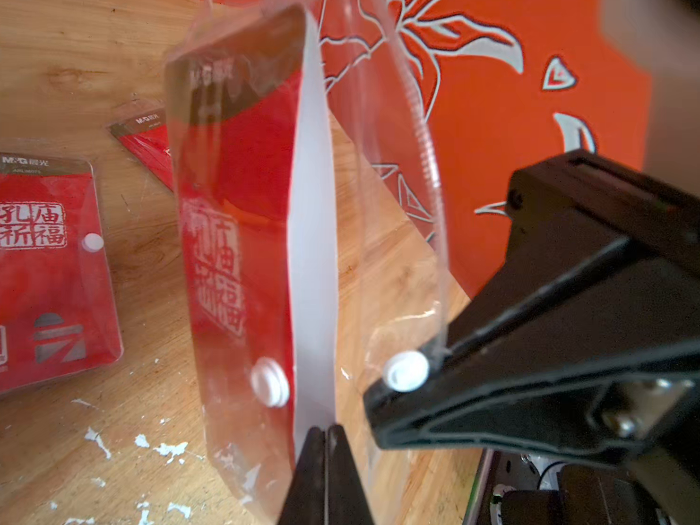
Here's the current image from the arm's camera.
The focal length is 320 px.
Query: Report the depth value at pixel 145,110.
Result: ~0.313 meters.
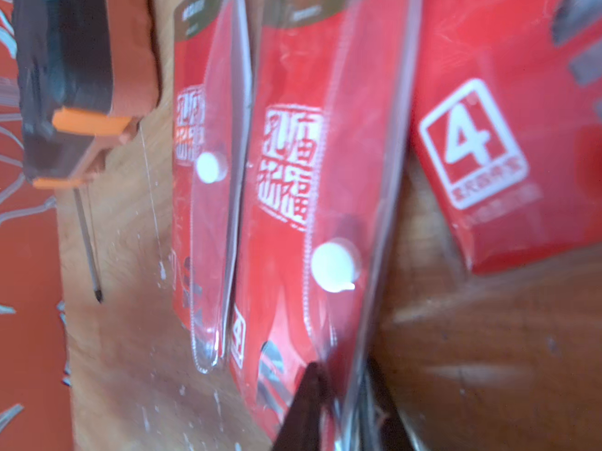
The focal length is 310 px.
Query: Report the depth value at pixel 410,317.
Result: ~0.087 meters.
